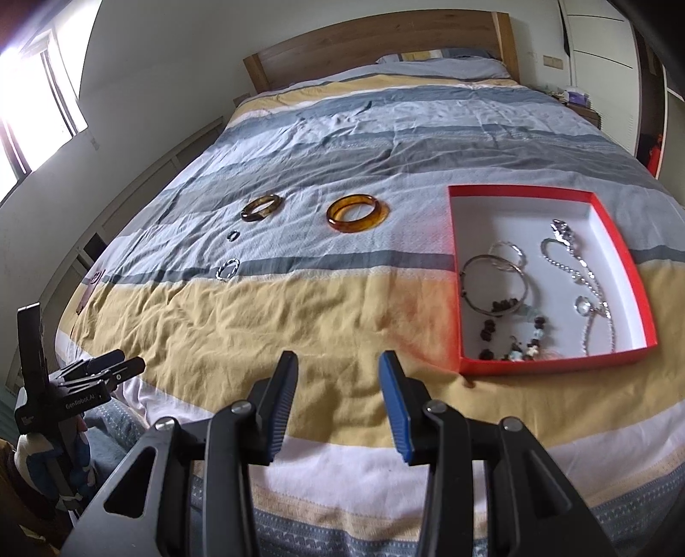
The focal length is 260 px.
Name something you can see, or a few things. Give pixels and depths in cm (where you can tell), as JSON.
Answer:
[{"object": "small ring", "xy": [232, 235]}, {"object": "twisted silver bangle", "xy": [227, 269]}, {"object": "amber bangle", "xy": [357, 212]}, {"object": "red jewelry box", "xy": [552, 364], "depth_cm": 13.6}, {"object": "dark brown bangle", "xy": [260, 208]}]

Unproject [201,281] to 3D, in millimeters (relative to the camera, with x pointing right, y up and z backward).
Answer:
(-201, 11, -348)

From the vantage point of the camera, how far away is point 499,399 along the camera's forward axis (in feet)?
0.504

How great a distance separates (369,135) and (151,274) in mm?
564

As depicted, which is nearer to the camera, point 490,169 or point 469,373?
point 469,373

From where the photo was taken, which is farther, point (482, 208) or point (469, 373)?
point (482, 208)

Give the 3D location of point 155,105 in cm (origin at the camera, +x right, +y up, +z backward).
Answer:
(-124.5, 124.3, -112.6)

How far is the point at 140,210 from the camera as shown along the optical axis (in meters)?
1.229

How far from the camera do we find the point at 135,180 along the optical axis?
1159 millimetres

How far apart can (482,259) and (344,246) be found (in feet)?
0.512

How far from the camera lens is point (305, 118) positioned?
873 millimetres

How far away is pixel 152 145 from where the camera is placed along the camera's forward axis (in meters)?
1.214

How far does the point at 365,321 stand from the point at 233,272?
0.203 m

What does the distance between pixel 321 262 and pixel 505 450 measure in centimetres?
26.4

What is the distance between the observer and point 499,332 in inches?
7.49

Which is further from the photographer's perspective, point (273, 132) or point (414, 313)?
point (273, 132)

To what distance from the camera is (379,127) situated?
58.0 cm

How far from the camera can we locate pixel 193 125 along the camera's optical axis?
1.501 meters
